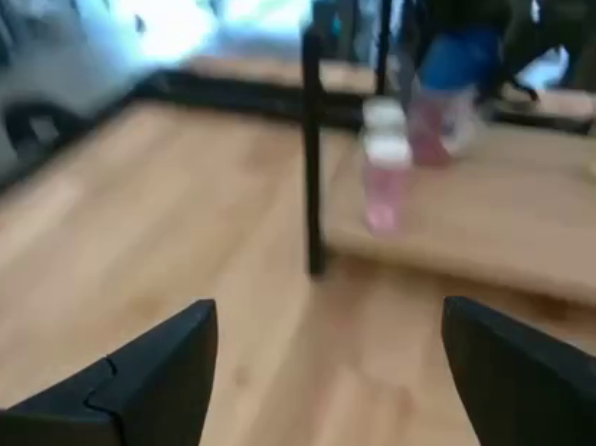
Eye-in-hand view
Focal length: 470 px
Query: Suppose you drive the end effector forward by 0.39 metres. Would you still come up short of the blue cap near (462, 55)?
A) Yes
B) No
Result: B)
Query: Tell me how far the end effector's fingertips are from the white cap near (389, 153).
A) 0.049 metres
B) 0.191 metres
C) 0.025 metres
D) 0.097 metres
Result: B)
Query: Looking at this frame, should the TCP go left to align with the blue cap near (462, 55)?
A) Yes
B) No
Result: B)
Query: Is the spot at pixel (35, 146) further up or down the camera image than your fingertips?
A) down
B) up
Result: B)
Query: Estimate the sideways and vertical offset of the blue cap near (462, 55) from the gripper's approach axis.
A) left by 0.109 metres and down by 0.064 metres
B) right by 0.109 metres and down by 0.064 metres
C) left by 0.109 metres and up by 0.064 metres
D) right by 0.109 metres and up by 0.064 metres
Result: D)
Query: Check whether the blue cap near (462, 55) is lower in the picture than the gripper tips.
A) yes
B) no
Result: B)
